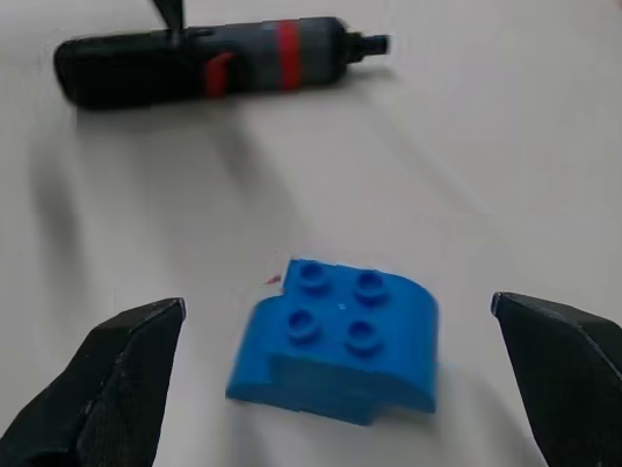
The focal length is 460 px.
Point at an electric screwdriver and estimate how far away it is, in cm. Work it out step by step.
Position in the image: (217, 63)
Edges: (55, 59), (345, 26)
Apparent span = √((345 - 55)² + (59 - 26)²) = 292 px
Real span ≈ 14.8 cm
Depth = focal length · real span / apparent span = 460 · 14.8 / 292 = 23.3 cm
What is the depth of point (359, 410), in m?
0.127
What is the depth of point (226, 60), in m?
0.230
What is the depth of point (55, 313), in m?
0.161
